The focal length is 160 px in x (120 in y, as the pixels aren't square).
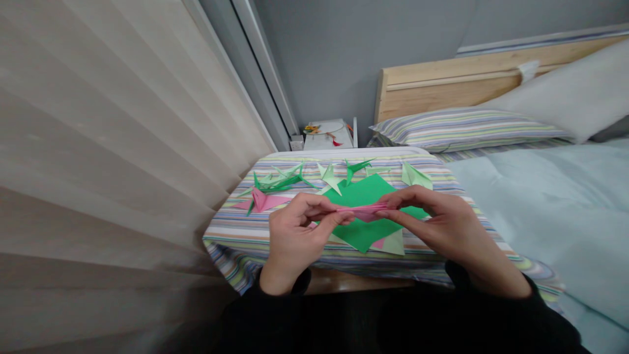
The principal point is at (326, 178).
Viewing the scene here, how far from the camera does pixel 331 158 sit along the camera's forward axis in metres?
0.44

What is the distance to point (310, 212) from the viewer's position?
0.19 m

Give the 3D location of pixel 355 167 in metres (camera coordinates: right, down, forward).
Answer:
(0.068, -0.035, 0.369)

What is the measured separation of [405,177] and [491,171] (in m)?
0.32

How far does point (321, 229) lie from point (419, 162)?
0.34m

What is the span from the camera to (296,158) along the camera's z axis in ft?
1.50

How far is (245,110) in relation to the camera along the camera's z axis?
1.675 feet

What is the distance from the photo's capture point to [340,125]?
933mm

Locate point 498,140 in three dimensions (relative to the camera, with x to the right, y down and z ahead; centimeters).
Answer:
(73.2, -21.8, 66.2)

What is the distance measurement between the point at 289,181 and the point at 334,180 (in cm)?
10.2

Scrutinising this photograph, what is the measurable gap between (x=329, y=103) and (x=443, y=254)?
4.007 feet

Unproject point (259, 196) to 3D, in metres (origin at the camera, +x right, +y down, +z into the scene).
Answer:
(-0.135, 0.048, 0.314)

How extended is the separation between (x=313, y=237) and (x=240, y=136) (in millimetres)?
448

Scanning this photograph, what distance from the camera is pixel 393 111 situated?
96.0cm

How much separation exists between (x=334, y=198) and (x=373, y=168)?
0.14 metres

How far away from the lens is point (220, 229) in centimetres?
29.2

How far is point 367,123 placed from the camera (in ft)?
4.00

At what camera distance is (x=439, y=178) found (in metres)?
0.33
